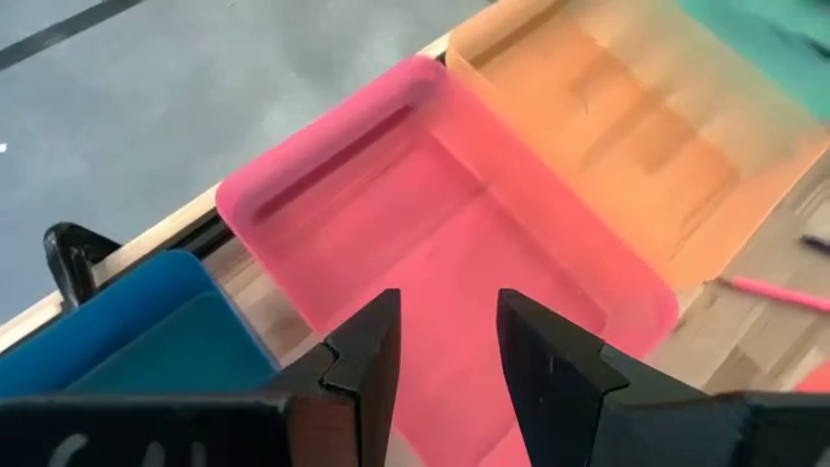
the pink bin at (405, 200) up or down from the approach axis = Down.
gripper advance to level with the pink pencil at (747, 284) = 0.21 meters.
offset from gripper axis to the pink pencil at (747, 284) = 0.26 meters to the right and 0.10 meters down.
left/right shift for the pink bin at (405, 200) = 0.02 meters to the left.
